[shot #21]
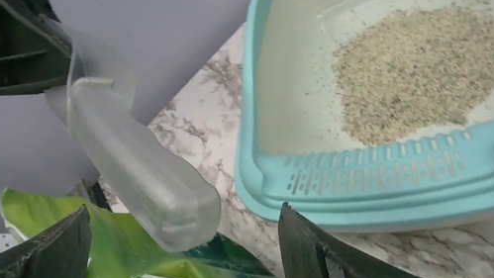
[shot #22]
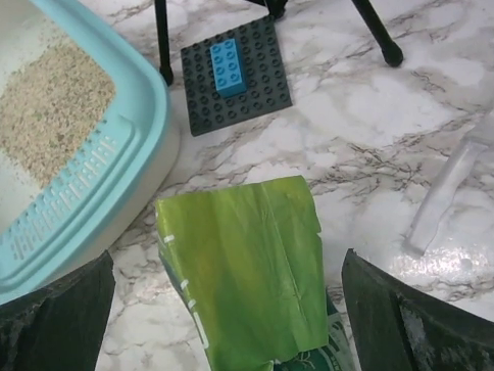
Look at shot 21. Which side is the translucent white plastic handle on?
Left.
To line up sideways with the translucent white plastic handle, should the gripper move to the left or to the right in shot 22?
Right.
